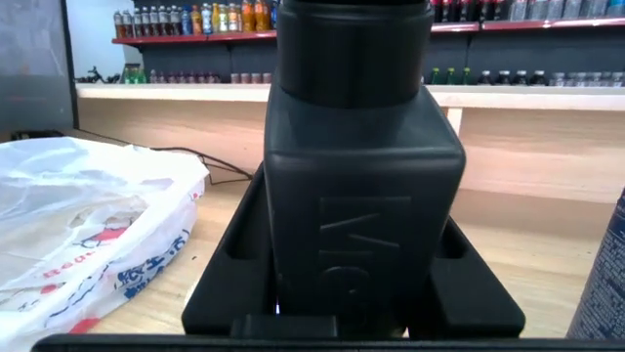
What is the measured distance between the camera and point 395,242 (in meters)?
0.07

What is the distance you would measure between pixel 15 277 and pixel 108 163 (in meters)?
0.17

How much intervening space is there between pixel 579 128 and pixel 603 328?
0.37 m

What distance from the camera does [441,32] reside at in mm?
1644

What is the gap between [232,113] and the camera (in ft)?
2.05

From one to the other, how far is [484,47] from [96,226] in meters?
1.85

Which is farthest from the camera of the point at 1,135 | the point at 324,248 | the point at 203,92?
the point at 1,135

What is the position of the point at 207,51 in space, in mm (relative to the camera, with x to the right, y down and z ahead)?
(-638, -766, 1926)

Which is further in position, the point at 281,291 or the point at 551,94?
the point at 551,94

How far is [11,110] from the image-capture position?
0.61 metres

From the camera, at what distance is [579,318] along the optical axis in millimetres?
203

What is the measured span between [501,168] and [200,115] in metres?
0.56

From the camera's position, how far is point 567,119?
1.468ft

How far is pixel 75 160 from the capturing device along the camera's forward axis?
16.70 inches

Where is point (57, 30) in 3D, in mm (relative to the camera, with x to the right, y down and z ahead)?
(-455, -262, 561)

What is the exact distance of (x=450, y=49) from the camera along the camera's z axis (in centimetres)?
168.6

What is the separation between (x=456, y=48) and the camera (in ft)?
5.50

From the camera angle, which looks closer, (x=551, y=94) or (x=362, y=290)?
(x=362, y=290)

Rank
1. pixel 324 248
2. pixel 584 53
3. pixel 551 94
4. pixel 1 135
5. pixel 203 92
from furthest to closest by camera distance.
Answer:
1. pixel 584 53
2. pixel 1 135
3. pixel 203 92
4. pixel 551 94
5. pixel 324 248

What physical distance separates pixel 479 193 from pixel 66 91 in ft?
2.49

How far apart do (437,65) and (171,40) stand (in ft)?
4.95

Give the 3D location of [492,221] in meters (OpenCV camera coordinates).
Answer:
(0.247, 0.060, 0.434)

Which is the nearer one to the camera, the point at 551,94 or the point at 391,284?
the point at 391,284
